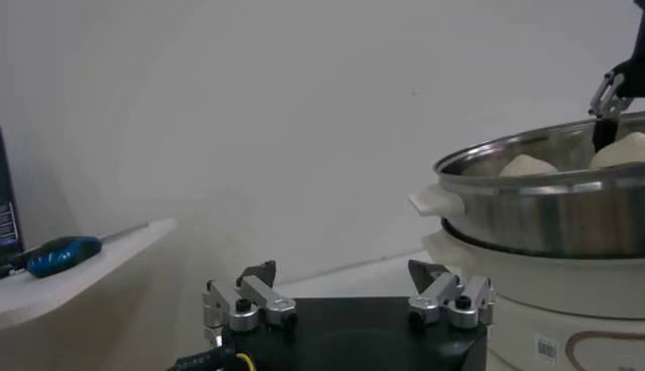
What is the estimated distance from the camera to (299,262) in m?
0.72

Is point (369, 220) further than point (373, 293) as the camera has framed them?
Yes

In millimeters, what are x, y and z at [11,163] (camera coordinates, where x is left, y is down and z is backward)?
(654, -52, -683)

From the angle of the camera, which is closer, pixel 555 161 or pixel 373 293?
pixel 555 161

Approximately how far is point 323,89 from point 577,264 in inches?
20.37

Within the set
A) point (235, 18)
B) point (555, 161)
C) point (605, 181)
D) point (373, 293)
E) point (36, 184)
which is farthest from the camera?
point (36, 184)

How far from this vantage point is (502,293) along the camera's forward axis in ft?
1.07

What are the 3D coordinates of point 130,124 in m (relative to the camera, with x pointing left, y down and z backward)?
(0.399, -0.131, -0.672)

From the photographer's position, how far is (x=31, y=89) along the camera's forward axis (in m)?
0.66

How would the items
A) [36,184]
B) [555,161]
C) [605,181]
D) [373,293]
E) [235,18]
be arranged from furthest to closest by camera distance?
[36,184] > [235,18] > [373,293] > [555,161] > [605,181]

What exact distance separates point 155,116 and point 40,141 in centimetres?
24.9

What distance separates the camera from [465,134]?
669mm

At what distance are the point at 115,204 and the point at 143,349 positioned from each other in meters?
0.34

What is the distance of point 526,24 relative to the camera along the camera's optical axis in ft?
2.08

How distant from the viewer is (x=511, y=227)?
0.966 feet

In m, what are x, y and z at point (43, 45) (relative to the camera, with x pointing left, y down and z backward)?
(0.560, -0.283, -0.652)

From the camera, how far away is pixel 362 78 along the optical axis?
655 millimetres

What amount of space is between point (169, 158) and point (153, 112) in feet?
0.32

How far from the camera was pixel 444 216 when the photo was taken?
0.35 meters

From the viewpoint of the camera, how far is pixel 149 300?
2.396 ft

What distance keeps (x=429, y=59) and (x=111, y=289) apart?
83.3 centimetres

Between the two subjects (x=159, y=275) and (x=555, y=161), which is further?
(x=159, y=275)

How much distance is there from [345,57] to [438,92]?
0.650 ft
